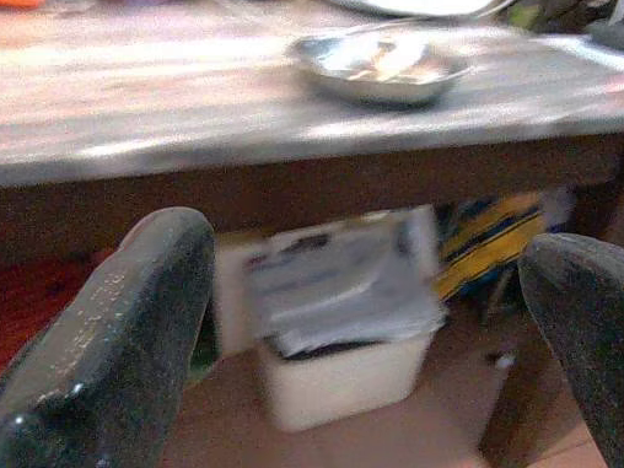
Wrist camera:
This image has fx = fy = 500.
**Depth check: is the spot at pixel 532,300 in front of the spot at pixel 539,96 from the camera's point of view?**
Yes

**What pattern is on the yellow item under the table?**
dark diagonal stripes

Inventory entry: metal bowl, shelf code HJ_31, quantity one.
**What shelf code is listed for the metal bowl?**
The shelf code listed for the metal bowl is HJ_31.

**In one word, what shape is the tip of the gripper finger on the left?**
Rounded

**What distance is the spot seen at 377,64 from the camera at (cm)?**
47.9 centimeters

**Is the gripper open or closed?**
The gripper is open.

